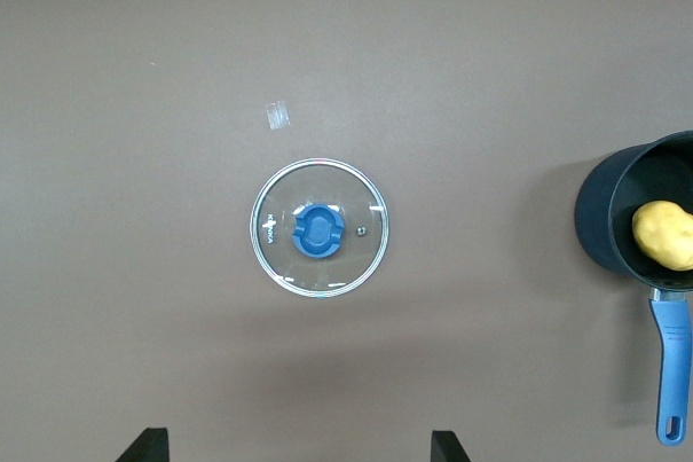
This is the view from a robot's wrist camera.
Prompt: What's the approach-axis offset to the lid at column 321, row 228 from the fingertips?
Response: 35.3 cm along the approach axis.

Prompt: Does the robot need to move its hand up or down, as its camera sees things, to point at the lid at column 321, row 228?
Response: Up, in its own frame.

